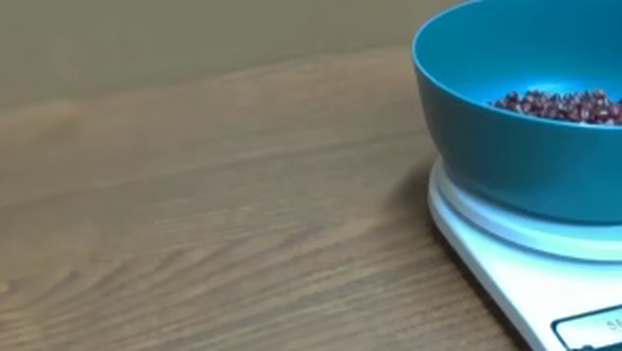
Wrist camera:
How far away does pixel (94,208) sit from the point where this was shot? 43.8 cm
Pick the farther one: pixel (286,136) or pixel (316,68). pixel (316,68)
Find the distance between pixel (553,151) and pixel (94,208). 28.0 cm
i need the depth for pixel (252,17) 60.1 cm
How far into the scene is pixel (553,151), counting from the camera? 30.3 cm
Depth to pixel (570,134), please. 29.3 cm
